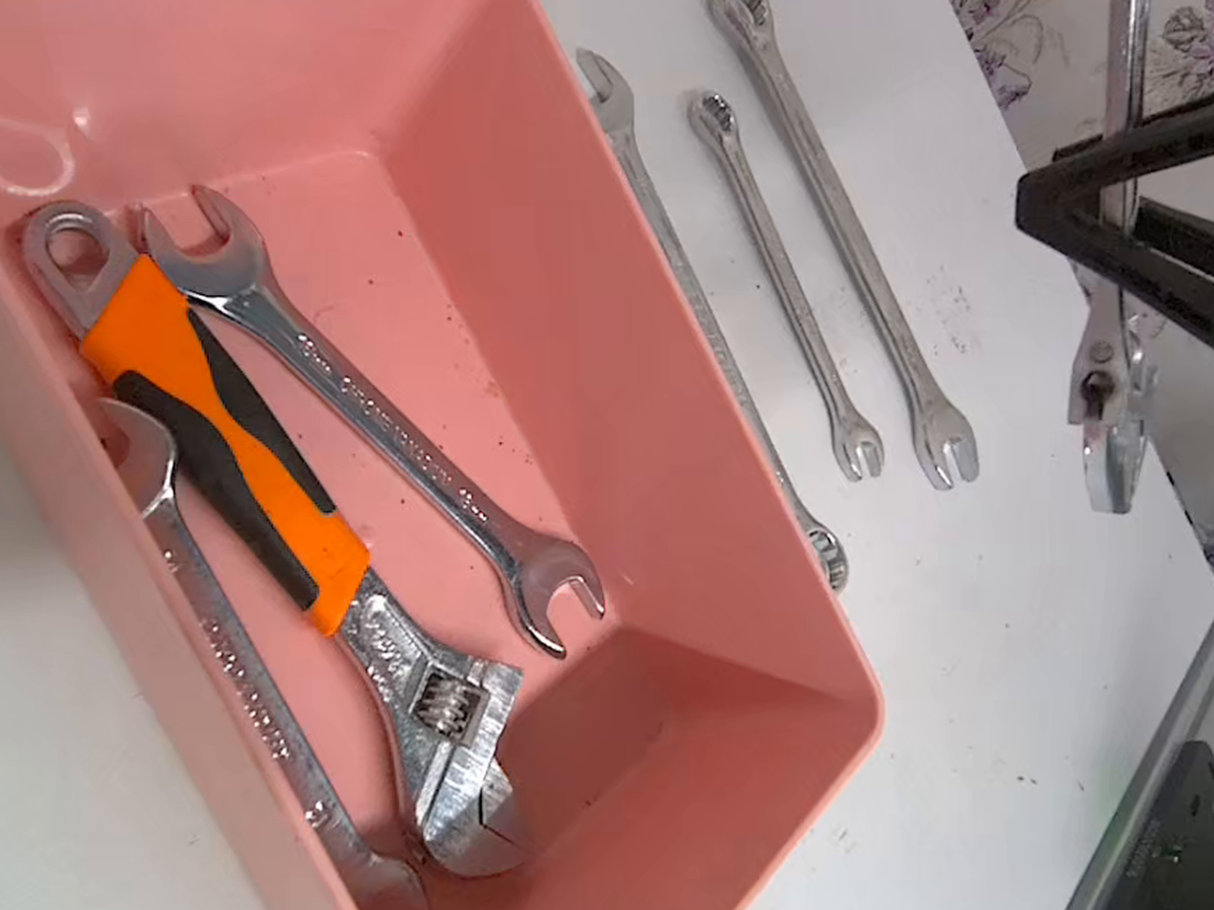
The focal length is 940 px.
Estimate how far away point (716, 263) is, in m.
0.405
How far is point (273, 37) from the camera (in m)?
0.233
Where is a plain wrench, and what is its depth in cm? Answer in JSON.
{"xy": [947, 448], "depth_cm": 47.8}
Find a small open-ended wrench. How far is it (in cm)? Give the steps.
Pixel: (853, 436)
Endpoints: (698, 92), (871, 476)
Size in pixels = √((871 - 698)² + (476 - 92)²) = 421 px
Physical size ≈ 18.1 cm
Distance = focal length × physical size / size in pixels = 940 × 18.1 / 421 = 40.4 cm
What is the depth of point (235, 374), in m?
0.252
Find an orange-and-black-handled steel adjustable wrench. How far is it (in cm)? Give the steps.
Pixel: (153, 349)
Endpoints: (87, 204), (519, 827)
Size in pixels = √((519 - 87)² + (827 - 204)²) = 758 px
Physical size ≈ 19.5 cm
Distance = focal length × physical size / size in pixels = 940 × 19.5 / 758 = 24.2 cm
